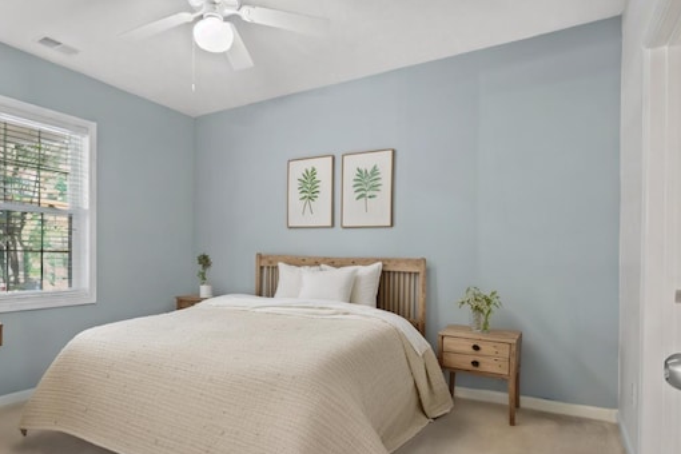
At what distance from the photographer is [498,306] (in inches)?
129

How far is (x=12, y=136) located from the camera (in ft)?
10.7

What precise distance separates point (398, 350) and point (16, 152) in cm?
335

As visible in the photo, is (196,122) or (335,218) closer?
(335,218)

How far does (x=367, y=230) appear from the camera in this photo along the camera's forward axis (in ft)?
12.6

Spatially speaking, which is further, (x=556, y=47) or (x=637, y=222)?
(x=556, y=47)

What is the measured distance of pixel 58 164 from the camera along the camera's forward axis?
3578 mm

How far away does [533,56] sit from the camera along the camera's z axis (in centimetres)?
329

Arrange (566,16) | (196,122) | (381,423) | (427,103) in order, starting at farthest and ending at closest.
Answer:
(196,122), (427,103), (566,16), (381,423)

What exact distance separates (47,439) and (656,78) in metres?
3.83

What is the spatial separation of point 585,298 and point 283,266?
2.42 meters

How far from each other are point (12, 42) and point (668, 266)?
4.44m

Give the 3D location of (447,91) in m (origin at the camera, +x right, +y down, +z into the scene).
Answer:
(0.88, -1.11, 3.58)

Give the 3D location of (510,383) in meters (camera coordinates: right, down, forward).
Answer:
(1.12, 1.04, 2.82)

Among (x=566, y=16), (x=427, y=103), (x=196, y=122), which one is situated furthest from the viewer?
(x=196, y=122)

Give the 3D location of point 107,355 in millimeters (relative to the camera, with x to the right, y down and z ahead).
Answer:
(-1265, 700, 2199)

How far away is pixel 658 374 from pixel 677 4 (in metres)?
1.56

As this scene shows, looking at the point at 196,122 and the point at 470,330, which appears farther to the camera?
the point at 196,122

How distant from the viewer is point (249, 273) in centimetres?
446

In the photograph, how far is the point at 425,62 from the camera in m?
3.66

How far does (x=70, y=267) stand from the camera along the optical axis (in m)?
3.66

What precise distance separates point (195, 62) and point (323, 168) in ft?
4.75

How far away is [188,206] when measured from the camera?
15.7ft
